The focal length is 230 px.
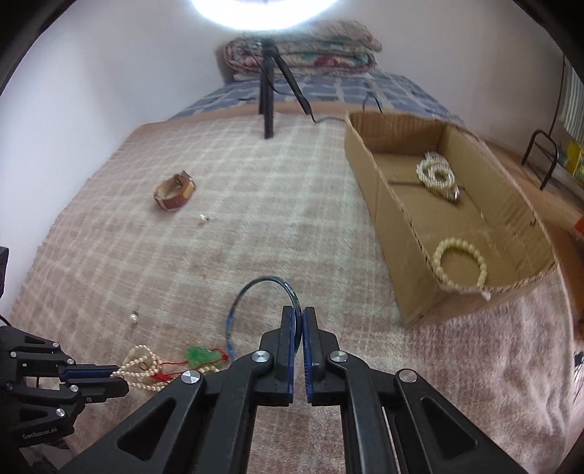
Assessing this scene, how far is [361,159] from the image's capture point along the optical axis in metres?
0.200

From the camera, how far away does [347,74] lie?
0.803 meters

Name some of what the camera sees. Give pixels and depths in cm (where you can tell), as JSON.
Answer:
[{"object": "plaid blanket", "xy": [256, 204], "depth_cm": 23.9}, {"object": "bead bracelet", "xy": [458, 264]}, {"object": "blue bangle", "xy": [256, 292]}]

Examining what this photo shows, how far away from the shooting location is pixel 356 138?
0.651 feet

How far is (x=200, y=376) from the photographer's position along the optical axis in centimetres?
6.4

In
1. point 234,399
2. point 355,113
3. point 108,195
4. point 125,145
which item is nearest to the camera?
point 234,399

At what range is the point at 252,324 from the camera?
162 millimetres

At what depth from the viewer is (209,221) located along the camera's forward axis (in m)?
0.230

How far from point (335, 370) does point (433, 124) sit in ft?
1.133

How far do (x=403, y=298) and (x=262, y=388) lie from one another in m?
0.119

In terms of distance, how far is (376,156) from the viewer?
276 mm

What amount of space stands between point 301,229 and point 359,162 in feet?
0.310

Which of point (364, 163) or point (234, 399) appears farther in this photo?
point (364, 163)

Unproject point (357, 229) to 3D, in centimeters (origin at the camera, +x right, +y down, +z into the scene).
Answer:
(6.0, -2.2, 20.5)

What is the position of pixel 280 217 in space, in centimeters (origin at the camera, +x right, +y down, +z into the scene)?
(-1.3, -3.6, 22.3)

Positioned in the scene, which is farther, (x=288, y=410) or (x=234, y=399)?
(x=288, y=410)

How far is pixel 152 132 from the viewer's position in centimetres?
47.3

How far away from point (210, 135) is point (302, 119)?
0.186 metres
